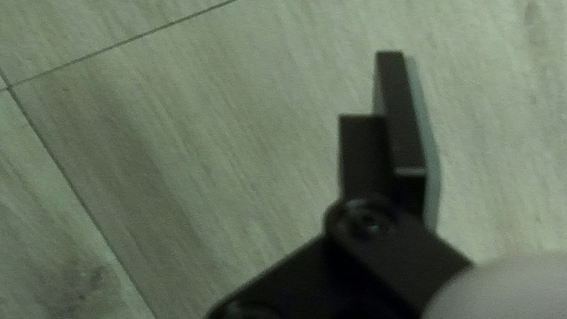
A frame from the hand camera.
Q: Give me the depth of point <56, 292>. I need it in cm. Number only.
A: 50.2
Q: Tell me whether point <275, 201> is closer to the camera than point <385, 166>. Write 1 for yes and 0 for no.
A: 0
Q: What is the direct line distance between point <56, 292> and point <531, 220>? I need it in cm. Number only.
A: 30.5
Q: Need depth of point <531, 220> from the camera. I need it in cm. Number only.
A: 45.2
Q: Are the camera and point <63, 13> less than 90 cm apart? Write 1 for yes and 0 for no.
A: 1
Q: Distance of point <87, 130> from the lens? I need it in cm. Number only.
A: 43.9
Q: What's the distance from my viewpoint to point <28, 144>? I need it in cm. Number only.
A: 44.6
